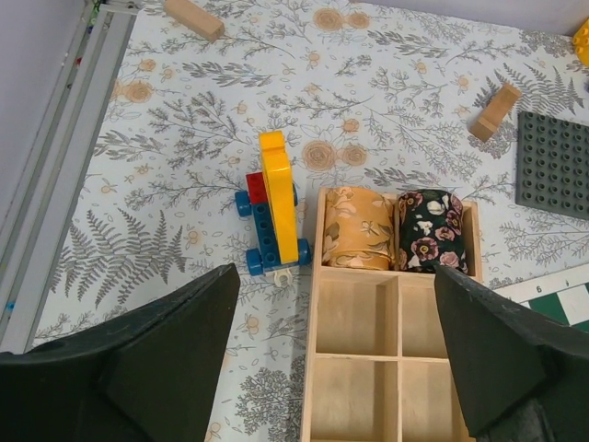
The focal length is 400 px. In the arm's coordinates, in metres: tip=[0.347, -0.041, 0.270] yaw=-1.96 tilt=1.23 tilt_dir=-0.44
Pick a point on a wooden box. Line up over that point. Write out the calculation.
Wooden box: at (381, 398)
Where the gripper would land: (307, 331)
Error right in the picture ≈ 0.074 m
Error up in the picture ≈ -0.057 m
Picture right, in the arm's axes = (cos(yaw), sin(yaw)) = (cos(-1.96), sin(-1.96)) = (-0.379, -0.925)
Picture up, in the arm's axes = (-sin(yaw), cos(yaw)) = (0.925, -0.379)
Move = error right * picture right + error up * picture up = 0.074 * (-0.379, -0.925) + (-0.057) * (0.925, -0.379) = (-0.081, -0.047) m
Goal = tip + move = (0.347, -0.041) + (-0.081, -0.047) = (0.266, -0.088) m
Distance to move = sqrt((-0.081)^2 + (-0.047)^2) = 0.094 m
Lined up before the move (within 0.02 m)? 0.094 >= 0.02, so no
